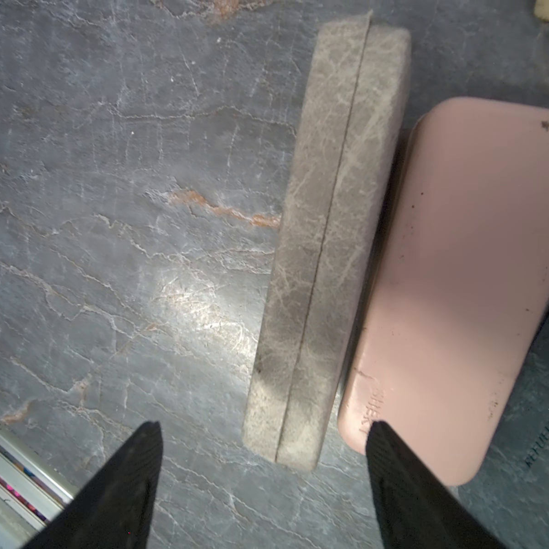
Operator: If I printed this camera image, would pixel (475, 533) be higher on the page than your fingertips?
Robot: No.
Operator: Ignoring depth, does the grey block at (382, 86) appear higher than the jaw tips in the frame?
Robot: Yes.
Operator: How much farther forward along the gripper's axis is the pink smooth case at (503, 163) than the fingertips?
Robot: Estimated 2.6 inches.
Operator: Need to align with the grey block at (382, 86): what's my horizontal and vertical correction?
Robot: Shift it 1.5 inches to the right and 3.6 inches up.
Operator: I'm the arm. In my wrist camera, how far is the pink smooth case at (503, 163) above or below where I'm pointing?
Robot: Shift 2.7 inches up to line up.
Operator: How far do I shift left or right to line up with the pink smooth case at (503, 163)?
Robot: Should be 3.8 inches to the right.
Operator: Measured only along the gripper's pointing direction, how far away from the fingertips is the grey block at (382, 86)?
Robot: Approx. 2.0 inches.
